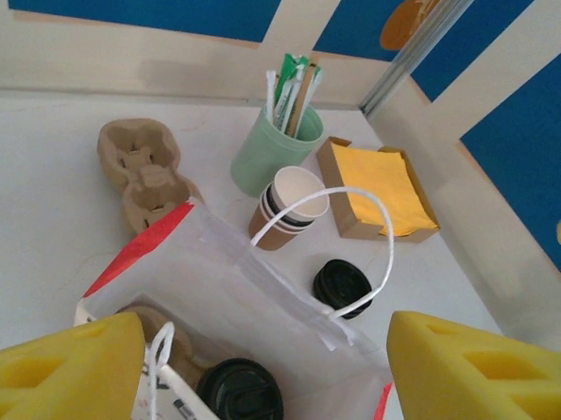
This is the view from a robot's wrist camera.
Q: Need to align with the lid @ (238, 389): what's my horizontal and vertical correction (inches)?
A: left: 0.9 in, then down: 9.8 in
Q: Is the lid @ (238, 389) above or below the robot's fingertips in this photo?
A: below
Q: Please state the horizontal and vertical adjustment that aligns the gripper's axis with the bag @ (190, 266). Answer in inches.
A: left: 2.8 in, then down: 5.9 in
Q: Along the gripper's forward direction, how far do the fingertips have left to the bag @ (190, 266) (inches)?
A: 8.9 in
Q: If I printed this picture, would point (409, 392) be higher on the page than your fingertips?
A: no
